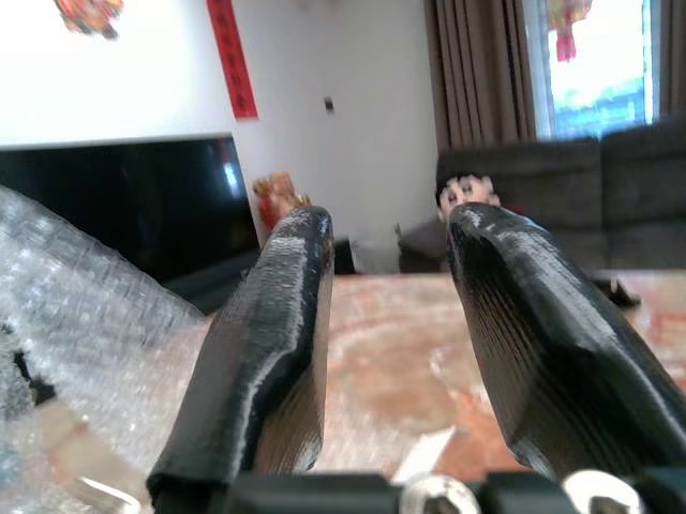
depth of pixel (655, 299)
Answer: Approx. 50.6 centimeters.
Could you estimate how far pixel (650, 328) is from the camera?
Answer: Approx. 44.5 centimeters.
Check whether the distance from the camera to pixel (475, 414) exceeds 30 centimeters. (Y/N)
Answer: Y.
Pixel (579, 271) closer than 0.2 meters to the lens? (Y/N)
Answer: Y.
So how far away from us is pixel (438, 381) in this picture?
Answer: Approx. 42.4 centimeters.
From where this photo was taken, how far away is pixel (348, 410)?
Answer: Approx. 40.6 centimeters.
